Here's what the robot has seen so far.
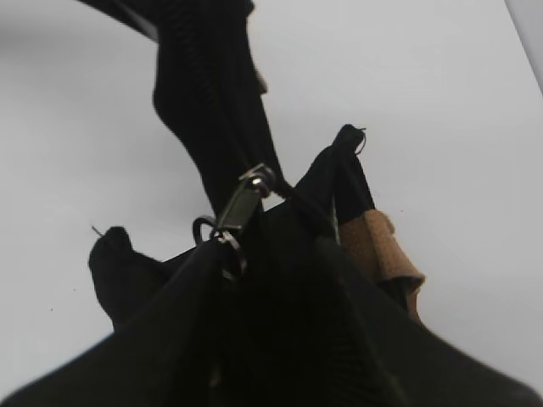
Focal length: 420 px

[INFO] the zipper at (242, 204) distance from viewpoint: 11.3 centimetres
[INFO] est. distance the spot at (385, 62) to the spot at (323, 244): 33.4 centimetres
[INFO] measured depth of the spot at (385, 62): 40.3 centimetres
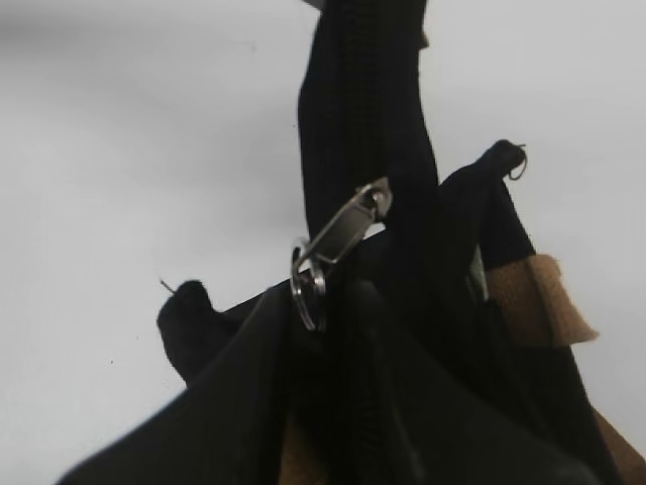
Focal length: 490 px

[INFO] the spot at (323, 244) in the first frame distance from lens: 11.4 centimetres
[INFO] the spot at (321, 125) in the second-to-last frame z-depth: 36.9 centimetres
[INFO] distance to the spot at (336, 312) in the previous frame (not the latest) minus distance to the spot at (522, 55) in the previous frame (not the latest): -33.5 centimetres
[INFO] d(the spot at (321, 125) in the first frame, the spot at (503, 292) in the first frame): 20.2 centimetres
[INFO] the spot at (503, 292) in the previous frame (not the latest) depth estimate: 33.6 centimetres
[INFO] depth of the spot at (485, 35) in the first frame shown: 43.0 centimetres
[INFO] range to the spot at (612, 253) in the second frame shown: 32.9 centimetres
